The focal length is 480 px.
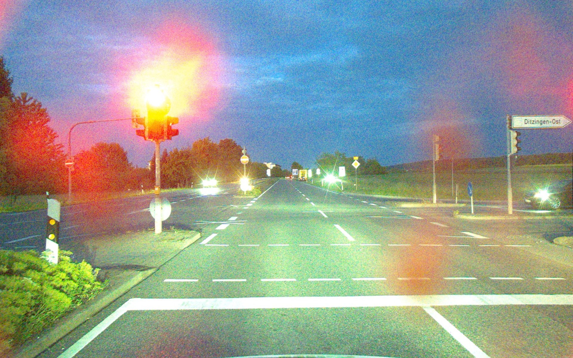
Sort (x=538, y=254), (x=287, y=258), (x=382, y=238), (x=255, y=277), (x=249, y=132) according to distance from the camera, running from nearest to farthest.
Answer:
(x=255, y=277)
(x=287, y=258)
(x=538, y=254)
(x=382, y=238)
(x=249, y=132)

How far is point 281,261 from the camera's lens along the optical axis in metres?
8.82

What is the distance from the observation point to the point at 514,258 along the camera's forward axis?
9361 mm

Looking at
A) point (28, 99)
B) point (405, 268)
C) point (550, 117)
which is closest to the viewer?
point (405, 268)

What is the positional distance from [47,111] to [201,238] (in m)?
34.4

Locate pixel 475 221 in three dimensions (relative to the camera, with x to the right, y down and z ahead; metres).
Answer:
(6.78, 1.58, 17.69)

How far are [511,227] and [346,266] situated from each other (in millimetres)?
9505

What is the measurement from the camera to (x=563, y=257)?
951 cm

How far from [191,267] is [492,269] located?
510 centimetres

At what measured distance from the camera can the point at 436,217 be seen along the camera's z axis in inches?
759

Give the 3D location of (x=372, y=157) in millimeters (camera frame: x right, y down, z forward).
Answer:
(7915, -1755, 46923)

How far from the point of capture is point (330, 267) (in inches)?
321

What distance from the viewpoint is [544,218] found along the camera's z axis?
59.1 feet

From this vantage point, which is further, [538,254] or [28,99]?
[28,99]

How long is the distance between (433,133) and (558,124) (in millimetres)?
8225

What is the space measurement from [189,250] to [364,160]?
38083mm

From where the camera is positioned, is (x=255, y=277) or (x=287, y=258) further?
(x=287, y=258)

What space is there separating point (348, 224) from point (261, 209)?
7.91 m

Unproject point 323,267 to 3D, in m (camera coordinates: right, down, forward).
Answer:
(0.55, 1.48, 8.17)

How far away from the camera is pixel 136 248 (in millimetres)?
10106

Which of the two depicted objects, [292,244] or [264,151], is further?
[264,151]

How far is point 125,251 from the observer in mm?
9805

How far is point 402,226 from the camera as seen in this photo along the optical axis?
604 inches
